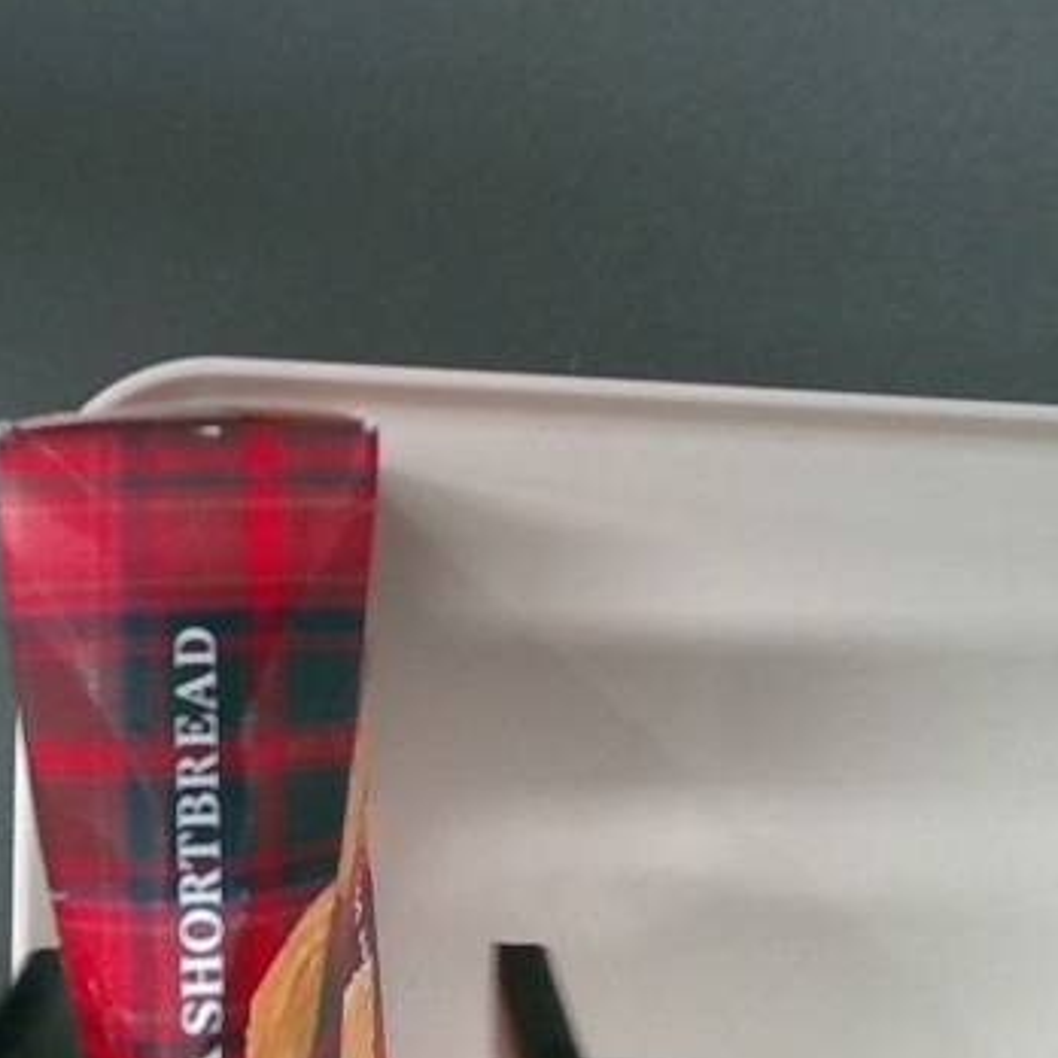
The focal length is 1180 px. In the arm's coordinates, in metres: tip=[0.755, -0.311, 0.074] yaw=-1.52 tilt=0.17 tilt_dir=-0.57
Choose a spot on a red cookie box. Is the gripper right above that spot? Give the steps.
Red cookie box: at (199, 874)
Spot straight below the gripper: (276, 989)
Offset right in the picture ≈ -0.009 m
Offset up in the picture ≈ 0.028 m
Picture right, in the arm's axes = (cos(yaw), sin(yaw)) = (cos(-1.52), sin(-1.52)) = (0.051, -0.999)
Picture up, in the arm's axes = (-sin(yaw), cos(yaw)) = (0.999, 0.051)
Move = offset right × picture right + offset up × picture up = -0.009 × (0.051, -0.999) + 0.028 × (0.999, 0.051) = (0.028, 0.010) m
New position = tip + move = (0.755, -0.311) + (0.028, 0.010) = (0.783, -0.301) m
Distance to move = √(0.028² + 0.010²) = 0.030 m
Lined up (within 0.02 m)? 0.030 ≥ 0.02, so no
